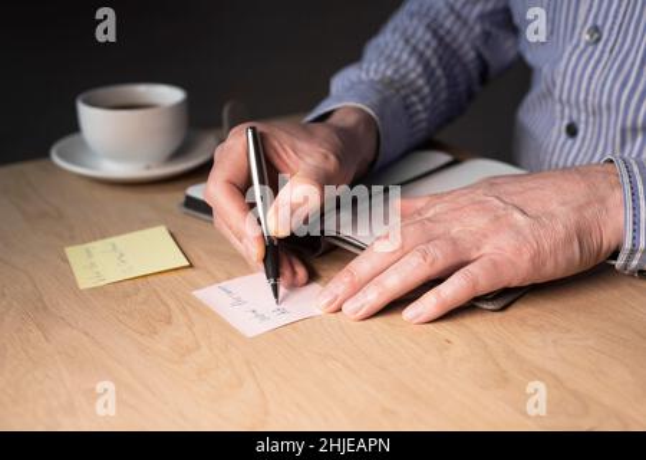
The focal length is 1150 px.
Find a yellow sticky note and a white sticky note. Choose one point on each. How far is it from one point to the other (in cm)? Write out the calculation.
Yellow sticky note: at (125, 256), depth ≈ 83.9 cm
White sticky note: at (259, 304), depth ≈ 77.2 cm
Gap in the image plane ≈ 10.5 cm
Depth gap = 83.9 - 77.2 = 6.7 cm
Distance = sqrt(gap in the image plane^2 + depth gap^2) = sqrt(10.5^2 + 6.7^2) = 12.5 cm
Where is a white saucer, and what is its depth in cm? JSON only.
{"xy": [114, 173], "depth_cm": 97.4}
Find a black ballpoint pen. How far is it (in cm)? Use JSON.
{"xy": [263, 209], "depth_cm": 81.5}
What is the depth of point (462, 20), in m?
1.10
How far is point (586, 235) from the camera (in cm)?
77.9
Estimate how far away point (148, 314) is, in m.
0.76
